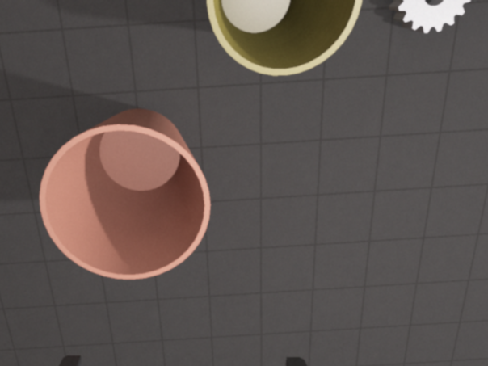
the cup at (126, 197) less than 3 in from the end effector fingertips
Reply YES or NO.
NO

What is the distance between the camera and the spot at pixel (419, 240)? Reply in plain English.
It's about 14.6 in away.

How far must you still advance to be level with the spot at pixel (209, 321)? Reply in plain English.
Approximately 7.8 in.

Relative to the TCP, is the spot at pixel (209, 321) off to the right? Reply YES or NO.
YES

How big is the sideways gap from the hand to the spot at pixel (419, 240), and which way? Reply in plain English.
I'd say 7.4 in right.

